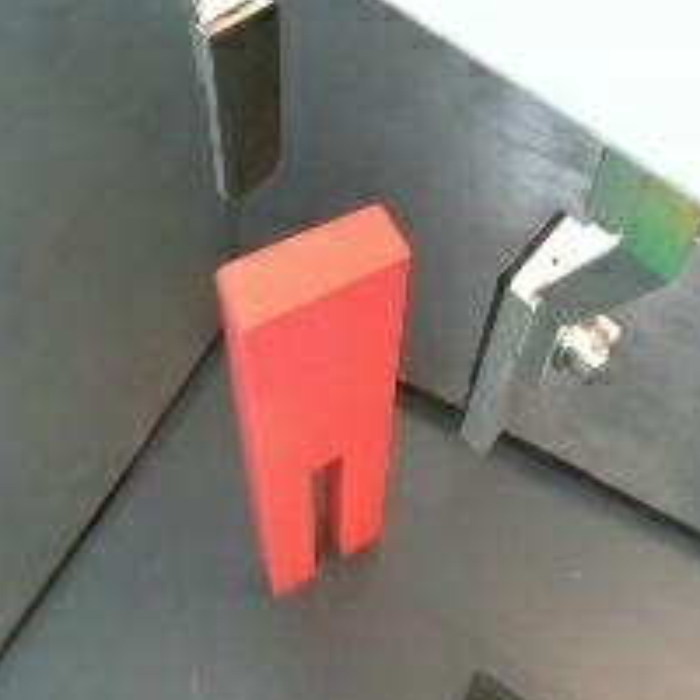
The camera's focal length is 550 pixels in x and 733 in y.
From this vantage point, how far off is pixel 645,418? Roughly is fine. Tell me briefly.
It's 31 centimeters away.
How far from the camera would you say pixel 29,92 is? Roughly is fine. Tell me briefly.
About 30 centimeters from the camera.
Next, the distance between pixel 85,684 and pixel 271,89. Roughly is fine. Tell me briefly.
Around 24 centimeters.
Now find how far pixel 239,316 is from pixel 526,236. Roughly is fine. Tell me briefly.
approx 21 centimeters
